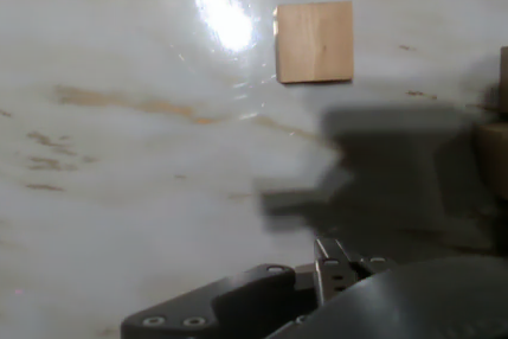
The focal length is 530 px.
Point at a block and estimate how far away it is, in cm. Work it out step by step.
Pixel: (315, 25)
Endpoints: (313, 4), (316, 81)
Size in pixels = sqrt((316 - 313)^2 + (81 - 4)^2) = 77 px
True size ≈ 4.9 cm
Depth = focal length * true size / size in pixels = 530 * 4.9 / 77 = 33.7 cm
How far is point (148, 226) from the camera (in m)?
0.417
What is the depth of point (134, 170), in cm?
41.1
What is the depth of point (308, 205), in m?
0.410
